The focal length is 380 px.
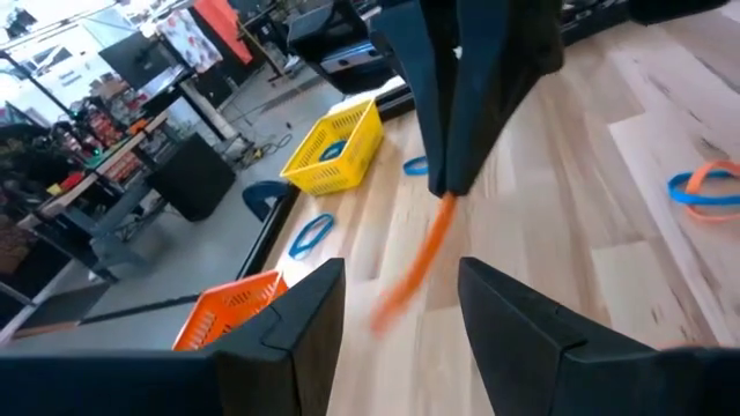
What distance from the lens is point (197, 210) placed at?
3.392m

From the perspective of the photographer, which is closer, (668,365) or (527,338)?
(668,365)

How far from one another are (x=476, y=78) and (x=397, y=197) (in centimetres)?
30.7

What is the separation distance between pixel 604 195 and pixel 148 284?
3428 mm

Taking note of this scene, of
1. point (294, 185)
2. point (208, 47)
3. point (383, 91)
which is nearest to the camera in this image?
point (294, 185)

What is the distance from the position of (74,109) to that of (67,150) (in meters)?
0.542

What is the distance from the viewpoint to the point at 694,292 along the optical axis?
212 mm

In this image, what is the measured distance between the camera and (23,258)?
3.925m

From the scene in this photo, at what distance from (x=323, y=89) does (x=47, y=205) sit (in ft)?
9.495

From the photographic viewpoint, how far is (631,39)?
422 millimetres

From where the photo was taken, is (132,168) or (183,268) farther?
(132,168)

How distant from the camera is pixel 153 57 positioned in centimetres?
397.9

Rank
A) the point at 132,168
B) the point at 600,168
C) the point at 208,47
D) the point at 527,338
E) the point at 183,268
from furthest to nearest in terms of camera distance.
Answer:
the point at 208,47 > the point at 132,168 > the point at 183,268 > the point at 600,168 > the point at 527,338

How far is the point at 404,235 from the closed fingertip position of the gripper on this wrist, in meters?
0.277

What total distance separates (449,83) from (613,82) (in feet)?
1.080

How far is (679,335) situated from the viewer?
0.201 m

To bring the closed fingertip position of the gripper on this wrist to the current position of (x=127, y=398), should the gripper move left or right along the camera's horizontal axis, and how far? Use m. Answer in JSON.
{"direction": "left", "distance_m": 0.034}

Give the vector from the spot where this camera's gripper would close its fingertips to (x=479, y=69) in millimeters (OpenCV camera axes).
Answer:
(29, -71, 27)

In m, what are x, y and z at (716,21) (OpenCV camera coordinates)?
(0.343, -0.190, 0.371)

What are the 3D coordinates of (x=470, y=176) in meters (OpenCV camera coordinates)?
(0.037, -0.013, 0.143)

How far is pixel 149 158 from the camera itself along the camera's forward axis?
3525mm

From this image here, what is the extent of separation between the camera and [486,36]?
0.443 feet

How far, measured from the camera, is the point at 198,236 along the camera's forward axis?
3230 millimetres

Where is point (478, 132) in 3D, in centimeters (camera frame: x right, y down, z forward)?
(3.9, -2.9, 13.9)

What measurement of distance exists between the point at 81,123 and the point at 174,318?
2255mm

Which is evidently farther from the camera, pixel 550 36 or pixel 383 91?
pixel 383 91

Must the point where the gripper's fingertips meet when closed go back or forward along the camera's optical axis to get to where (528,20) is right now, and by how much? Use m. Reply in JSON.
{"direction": "forward", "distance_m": 0.028}
